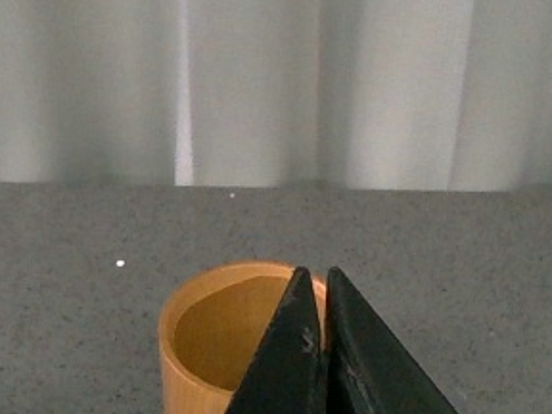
Q: Pixel x=315, y=309 vs pixel x=142, y=137: is the first one farther from the camera? Answer yes or no.
A: No
Q: depth from camera for pixel x=436, y=353
I need it in inches.
A: Looks like 19.4 inches.
Q: Given 50 inches, is pixel x=495, y=85 nearer the camera than that? Answer yes or no.
A: Yes
Q: What's the depth of pixel x=188, y=43 in this frame, in inches?
A: Around 21.6 inches.
